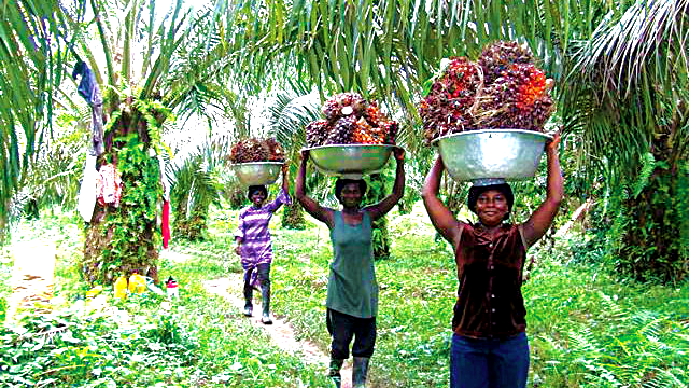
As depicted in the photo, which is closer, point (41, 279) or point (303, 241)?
point (41, 279)

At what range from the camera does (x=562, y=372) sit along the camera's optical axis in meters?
4.22

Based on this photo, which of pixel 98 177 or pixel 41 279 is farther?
pixel 98 177

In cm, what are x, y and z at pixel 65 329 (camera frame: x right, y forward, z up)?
(-203, 433, -98)

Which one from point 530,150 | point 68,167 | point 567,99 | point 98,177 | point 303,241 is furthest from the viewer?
point 303,241

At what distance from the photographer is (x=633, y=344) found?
4340 millimetres

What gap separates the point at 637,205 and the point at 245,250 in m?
4.69

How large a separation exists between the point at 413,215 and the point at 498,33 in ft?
64.6

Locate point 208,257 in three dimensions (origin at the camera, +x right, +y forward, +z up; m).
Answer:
(-2.97, 12.96, -1.37)

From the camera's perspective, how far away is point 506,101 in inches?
94.7

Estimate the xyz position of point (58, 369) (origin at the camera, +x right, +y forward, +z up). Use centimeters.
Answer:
(-183, 380, -112)

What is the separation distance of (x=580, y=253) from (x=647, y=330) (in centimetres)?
566

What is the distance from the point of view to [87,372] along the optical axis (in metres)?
3.89

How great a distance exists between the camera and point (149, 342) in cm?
470

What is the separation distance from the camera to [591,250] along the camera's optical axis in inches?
384

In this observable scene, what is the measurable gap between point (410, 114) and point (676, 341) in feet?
8.38

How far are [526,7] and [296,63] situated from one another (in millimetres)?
2111

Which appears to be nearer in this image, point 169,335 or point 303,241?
point 169,335

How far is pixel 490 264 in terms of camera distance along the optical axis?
8.76ft

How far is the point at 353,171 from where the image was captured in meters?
3.59

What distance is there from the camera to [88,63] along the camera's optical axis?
22.3ft

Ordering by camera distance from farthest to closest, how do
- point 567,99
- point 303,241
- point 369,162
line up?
point 303,241 → point 567,99 → point 369,162

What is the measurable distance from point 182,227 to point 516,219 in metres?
12.0
